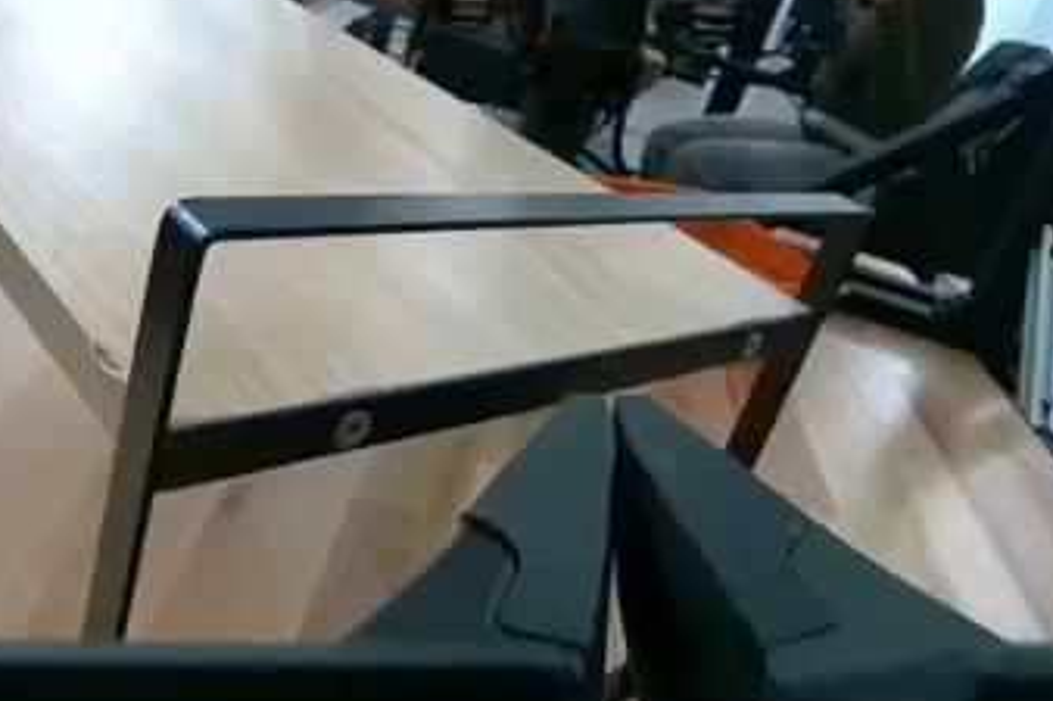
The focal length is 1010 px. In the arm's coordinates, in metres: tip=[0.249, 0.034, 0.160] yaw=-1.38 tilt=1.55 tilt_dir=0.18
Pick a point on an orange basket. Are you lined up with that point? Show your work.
Orange basket: pixel (780, 263)
Where the gripper would land, going straight down: below the image
Error right in the image ≈ 0.072 m
Error up in the image ≈ 0.178 m
Image right, in the arm's axes = (cos(yaw), sin(yaw)) = (cos(-1.38), sin(-1.38)) = (0.190, -0.982)
Image up, in the arm's axes = (-sin(yaw), cos(yaw)) = (0.982, 0.190)
Move = error right * image right + error up * image up = 0.072 * (0.190, -0.982) + 0.178 * (0.982, 0.190) = (0.188, -0.037) m
New position = tip + move = (0.249, 0.034) + (0.188, -0.037) = (0.437, -0.003) m
Distance to move = sqrt(0.188^2 + (-0.037)^2) = 0.192 m
Lined up (within 0.02 m)? 0.192 >= 0.02, so no
